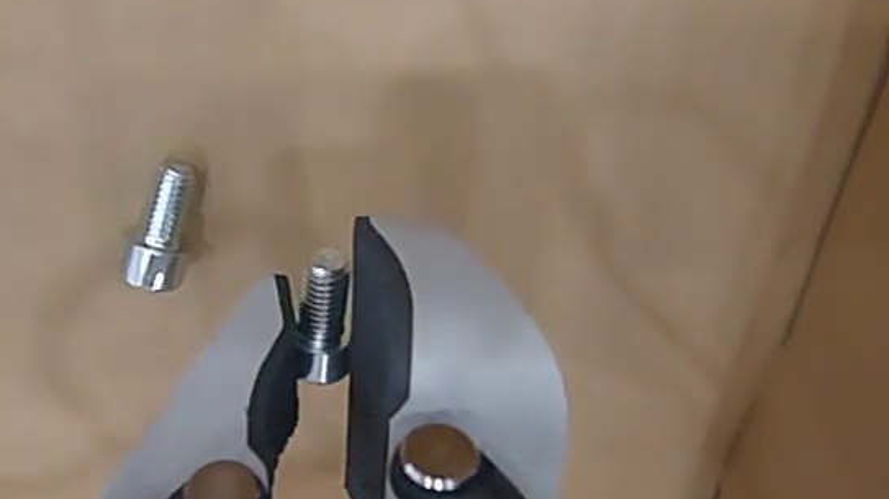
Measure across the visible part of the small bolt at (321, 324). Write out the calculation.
Physical size: about 2.1 cm
Endpoints: (319, 385), (325, 251)
Size in the image = sqrt((325 - 319)^2 + (385 - 251)^2) = 134 px
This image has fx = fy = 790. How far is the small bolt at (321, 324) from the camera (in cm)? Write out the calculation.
Distance = focal length * physical size / size in the image = 790 * 2.1 / 134 = 12.4 cm
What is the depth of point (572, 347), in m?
0.163
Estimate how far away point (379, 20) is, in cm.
13.2
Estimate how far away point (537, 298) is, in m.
0.157
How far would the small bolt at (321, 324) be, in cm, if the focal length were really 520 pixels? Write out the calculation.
Distance = focal length * physical size / size in the image = 520 * 2.1 / 134 = 8.1 cm
